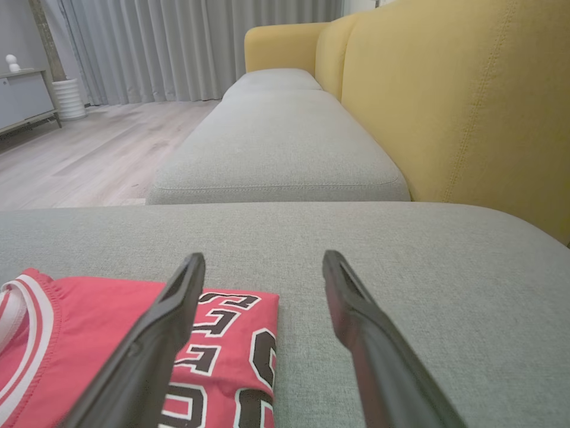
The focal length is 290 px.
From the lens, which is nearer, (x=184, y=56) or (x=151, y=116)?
(x=151, y=116)

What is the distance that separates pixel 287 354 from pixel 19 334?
0.671 ft

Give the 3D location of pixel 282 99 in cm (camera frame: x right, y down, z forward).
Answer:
(-1.1, -45.6, 121.2)

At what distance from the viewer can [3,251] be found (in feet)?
1.035

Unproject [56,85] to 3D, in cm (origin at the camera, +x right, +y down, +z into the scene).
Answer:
(-214.4, -121.3, 261.4)

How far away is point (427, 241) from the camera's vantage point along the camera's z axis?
346mm

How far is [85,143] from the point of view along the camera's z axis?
2.068 m

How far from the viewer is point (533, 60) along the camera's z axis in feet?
1.472

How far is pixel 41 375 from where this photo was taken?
0.159 m

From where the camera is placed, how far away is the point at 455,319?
0.245m

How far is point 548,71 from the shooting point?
1.485ft

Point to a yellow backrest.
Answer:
(473, 89)

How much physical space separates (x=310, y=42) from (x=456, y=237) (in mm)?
2542

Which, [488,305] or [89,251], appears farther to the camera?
[89,251]

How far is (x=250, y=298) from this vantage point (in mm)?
226

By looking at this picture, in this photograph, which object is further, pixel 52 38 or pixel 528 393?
pixel 52 38

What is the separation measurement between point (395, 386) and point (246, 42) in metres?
2.941

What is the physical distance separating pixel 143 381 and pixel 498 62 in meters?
0.592
